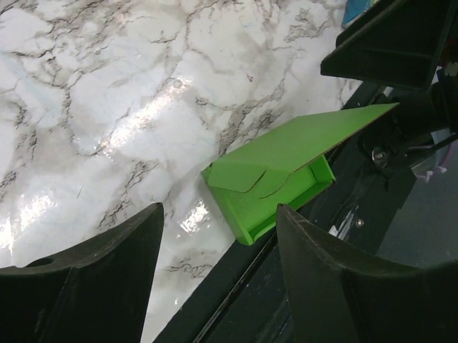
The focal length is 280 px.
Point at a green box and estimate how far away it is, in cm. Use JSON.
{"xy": [282, 167], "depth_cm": 16.9}
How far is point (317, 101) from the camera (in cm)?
35.4
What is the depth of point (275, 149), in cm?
21.5
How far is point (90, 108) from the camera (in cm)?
23.8
